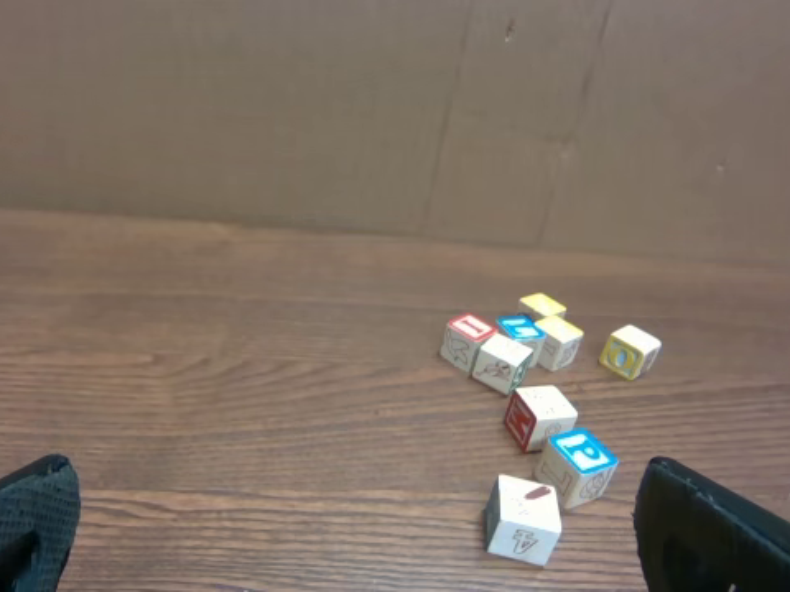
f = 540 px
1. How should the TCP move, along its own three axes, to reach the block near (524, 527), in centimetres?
8.7 cm to the right, then 14.6 cm down, then 11.6 cm forward
